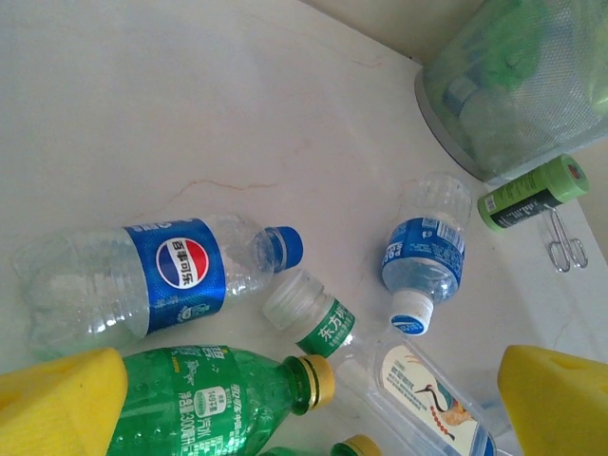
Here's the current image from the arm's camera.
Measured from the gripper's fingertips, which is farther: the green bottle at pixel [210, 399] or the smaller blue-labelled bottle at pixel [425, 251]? smaller blue-labelled bottle
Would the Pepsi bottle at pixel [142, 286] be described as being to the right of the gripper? no
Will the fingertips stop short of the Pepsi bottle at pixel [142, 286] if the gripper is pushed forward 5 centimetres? yes
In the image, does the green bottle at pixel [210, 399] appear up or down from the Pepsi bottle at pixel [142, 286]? down
